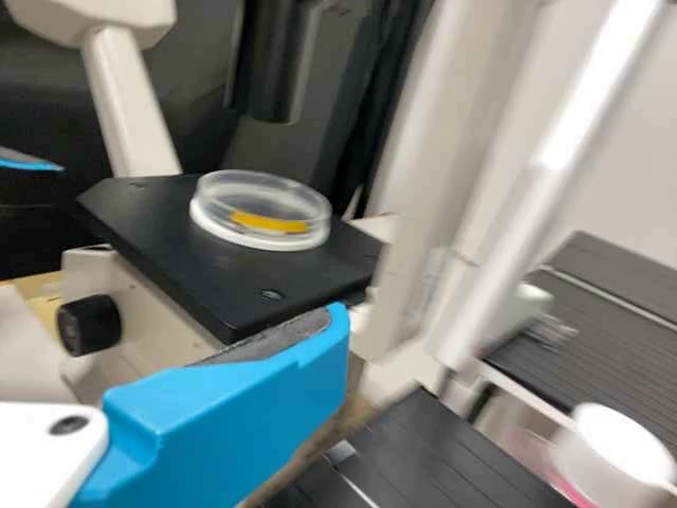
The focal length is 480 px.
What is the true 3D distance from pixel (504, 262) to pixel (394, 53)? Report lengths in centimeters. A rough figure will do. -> 90 cm.
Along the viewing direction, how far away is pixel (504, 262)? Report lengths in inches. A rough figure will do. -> 11 in.
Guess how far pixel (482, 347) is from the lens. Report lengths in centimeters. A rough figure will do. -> 31 cm.
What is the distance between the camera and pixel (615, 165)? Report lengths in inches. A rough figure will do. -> 33 in.
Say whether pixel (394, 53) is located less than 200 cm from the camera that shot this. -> Yep.
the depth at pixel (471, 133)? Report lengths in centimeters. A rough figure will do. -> 24 cm.
